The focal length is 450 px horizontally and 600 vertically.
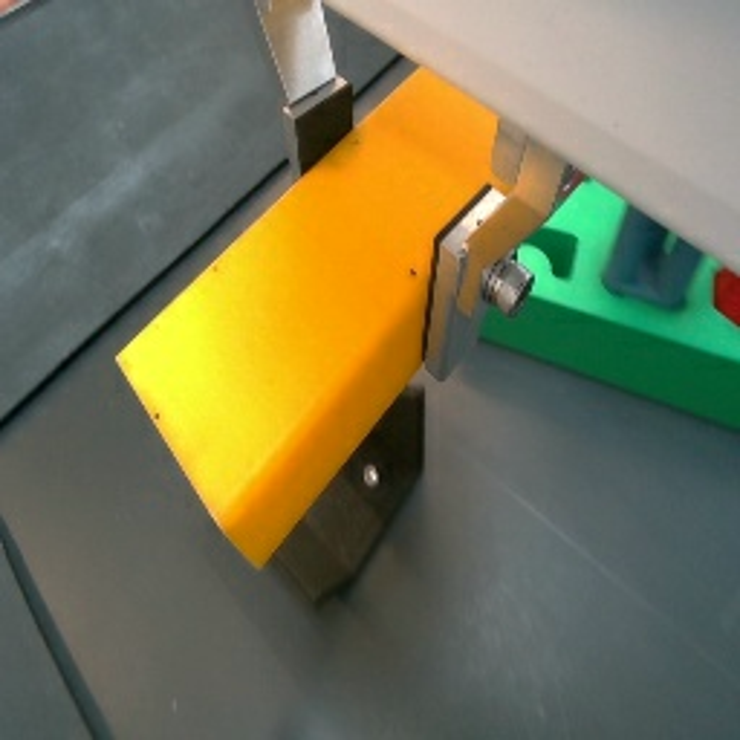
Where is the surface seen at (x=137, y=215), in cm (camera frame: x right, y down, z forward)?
(-21.2, -11.0, 42.4)

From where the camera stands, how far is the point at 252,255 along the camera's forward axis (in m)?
0.132

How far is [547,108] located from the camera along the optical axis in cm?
6.8

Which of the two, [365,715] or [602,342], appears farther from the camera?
[602,342]

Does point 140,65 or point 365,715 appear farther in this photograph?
point 140,65

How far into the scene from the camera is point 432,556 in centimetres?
29.1

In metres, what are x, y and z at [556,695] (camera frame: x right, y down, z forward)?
(0.109, 0.136, 0.249)

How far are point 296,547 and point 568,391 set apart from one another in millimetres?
214

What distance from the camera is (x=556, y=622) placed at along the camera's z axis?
0.266m

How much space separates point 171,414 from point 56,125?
1.328ft

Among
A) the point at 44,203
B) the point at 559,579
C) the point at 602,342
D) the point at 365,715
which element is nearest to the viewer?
the point at 365,715

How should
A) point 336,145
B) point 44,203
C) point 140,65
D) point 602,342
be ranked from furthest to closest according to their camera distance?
point 140,65 > point 44,203 > point 602,342 > point 336,145

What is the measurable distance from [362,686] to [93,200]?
0.383 meters

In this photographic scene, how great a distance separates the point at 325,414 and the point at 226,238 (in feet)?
1.249

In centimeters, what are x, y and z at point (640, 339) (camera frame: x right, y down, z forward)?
(18.6, -1.5, 29.8)

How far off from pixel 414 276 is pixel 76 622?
0.992 ft

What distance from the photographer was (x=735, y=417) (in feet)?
0.988

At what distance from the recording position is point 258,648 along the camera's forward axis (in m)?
0.276

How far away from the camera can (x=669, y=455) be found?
30.5 centimetres

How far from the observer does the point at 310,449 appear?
0.112 meters

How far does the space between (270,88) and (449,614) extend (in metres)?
0.436

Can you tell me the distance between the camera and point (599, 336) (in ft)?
1.021

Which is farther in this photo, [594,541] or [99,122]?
[99,122]
